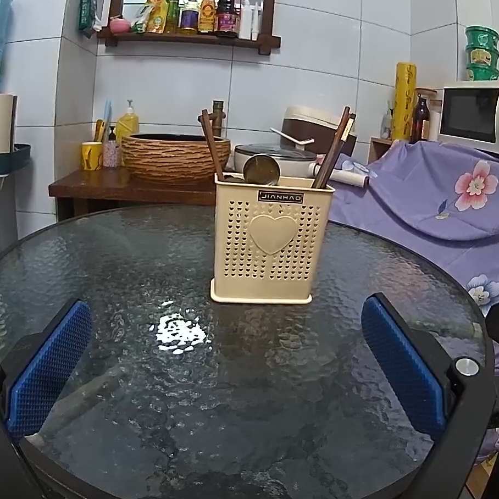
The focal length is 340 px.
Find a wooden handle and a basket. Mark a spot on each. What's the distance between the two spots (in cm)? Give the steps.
Wooden handle: pixel (205, 115), depth ≈ 42.8 cm
Basket: pixel (269, 229), depth ≈ 39.3 cm
Difference in the image plane ≈ 16.5 cm
Depth difference = 42.8 - 39.3 = 3.5 cm
Total distance = sqrt(difference in the image plane^2 + depth difference^2) = sqrt(16.5^2 + 3.5^2) = 16.9 cm
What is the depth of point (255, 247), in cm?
40.1
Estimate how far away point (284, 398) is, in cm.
26.2
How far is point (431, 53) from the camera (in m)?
1.232
